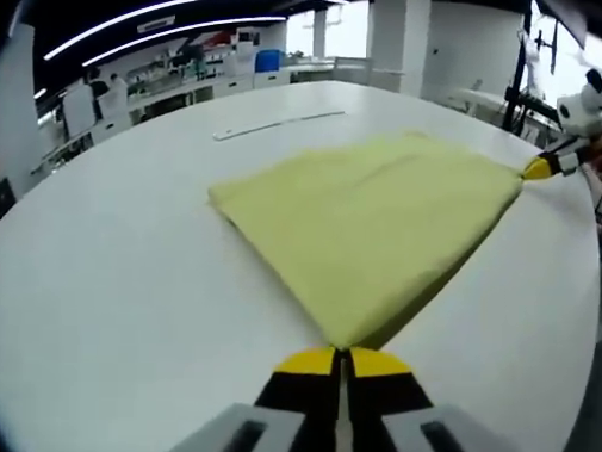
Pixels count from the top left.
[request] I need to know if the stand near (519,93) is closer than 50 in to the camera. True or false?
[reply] true
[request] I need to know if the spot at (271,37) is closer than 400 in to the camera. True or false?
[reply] true
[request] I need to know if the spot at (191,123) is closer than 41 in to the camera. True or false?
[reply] true
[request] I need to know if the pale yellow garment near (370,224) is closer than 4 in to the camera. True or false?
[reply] false
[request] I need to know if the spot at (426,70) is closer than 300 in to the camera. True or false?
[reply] true
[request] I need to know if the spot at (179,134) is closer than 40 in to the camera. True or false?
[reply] true
